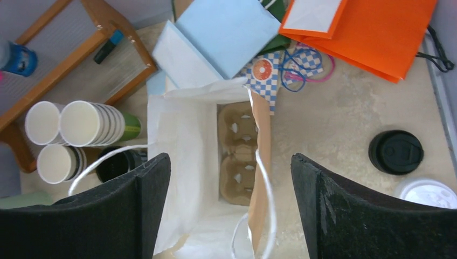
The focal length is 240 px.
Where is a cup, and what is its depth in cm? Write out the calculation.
Location: (43, 114)
Edge pixels: (44, 101), (45, 144)
Span in the image = √((45 − 44)² + (144 − 101)²) = 43 px
Real span ≈ 8.7 cm
Depth = focal length × real span ÷ span in the image = 240 × 8.7 ÷ 43 = 48.6 cm
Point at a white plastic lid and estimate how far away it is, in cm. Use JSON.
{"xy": [422, 191], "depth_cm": 41.6}
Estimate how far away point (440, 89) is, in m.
0.470
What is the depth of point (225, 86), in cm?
28.1
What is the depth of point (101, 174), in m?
0.511
